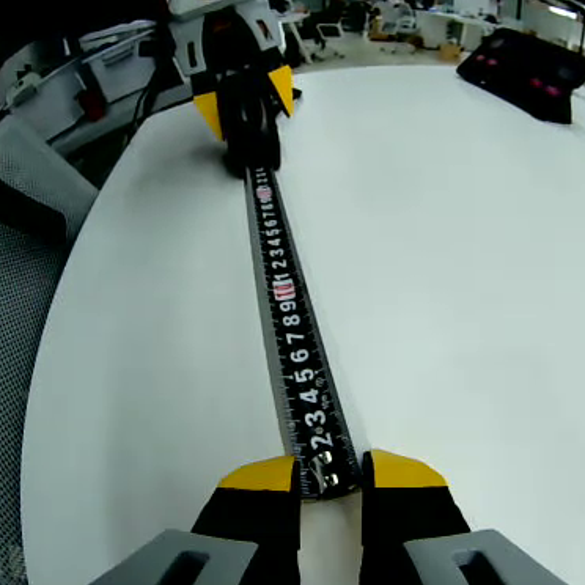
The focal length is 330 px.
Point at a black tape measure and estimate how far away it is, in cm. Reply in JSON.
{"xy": [313, 420], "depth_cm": 12.9}
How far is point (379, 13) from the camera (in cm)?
329.6
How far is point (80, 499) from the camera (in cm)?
10.8
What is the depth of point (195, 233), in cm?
22.8
